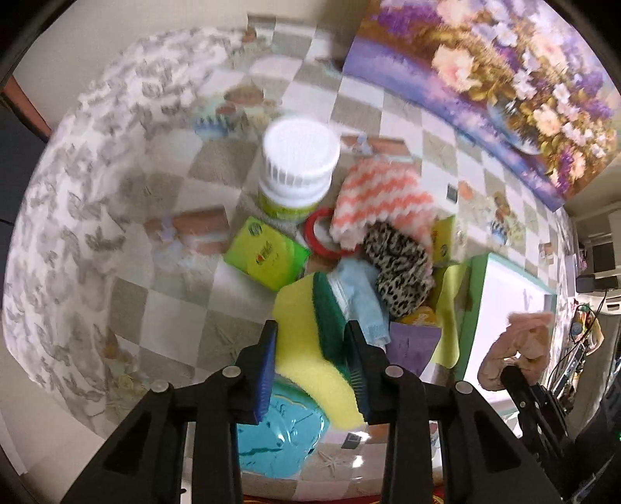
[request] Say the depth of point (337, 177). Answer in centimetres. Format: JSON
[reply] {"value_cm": 25.0}
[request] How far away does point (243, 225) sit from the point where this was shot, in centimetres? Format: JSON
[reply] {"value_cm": 22.7}
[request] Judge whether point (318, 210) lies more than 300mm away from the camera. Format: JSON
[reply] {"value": false}
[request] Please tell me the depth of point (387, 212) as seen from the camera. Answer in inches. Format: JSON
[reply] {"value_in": 7.9}
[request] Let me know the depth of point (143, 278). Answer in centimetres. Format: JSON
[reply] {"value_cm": 20.2}
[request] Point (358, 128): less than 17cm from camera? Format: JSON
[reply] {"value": false}
